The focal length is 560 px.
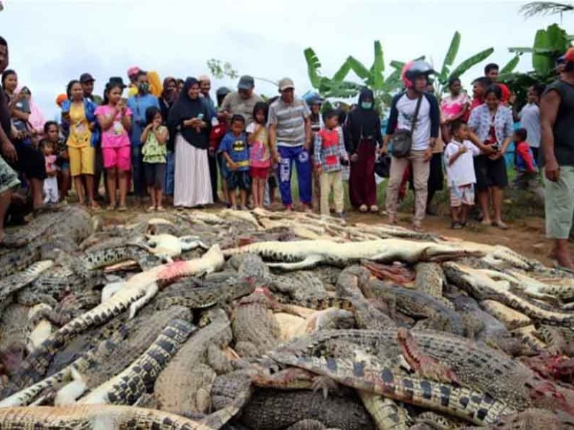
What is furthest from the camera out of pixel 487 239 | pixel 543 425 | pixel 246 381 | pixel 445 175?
pixel 445 175

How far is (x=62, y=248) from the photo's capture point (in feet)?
17.8

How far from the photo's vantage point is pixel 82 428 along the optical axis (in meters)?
2.61

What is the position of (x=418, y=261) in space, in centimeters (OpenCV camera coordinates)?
(113, 40, 476)

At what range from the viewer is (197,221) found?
23.6 feet

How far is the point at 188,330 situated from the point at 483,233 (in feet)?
18.9

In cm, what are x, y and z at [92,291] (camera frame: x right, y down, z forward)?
(-150, 59, 427)

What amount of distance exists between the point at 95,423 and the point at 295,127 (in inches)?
260

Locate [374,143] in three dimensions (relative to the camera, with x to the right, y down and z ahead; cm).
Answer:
(150, -122, 947)

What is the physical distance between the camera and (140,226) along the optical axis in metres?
6.40

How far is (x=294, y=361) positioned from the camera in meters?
2.97

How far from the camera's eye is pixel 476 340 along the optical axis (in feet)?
11.4

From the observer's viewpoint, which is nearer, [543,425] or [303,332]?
[543,425]

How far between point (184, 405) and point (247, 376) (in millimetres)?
358

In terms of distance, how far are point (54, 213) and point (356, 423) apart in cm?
528

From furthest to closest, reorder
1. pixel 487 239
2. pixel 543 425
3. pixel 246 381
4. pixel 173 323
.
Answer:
pixel 487 239 → pixel 173 323 → pixel 246 381 → pixel 543 425

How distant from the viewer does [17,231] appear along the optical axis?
6125 millimetres

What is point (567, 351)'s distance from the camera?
352cm

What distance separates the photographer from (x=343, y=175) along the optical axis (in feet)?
31.4

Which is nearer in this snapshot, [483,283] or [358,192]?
[483,283]

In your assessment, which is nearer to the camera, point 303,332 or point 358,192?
point 303,332

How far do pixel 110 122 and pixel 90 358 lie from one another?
596 centimetres

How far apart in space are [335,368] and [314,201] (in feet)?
22.6
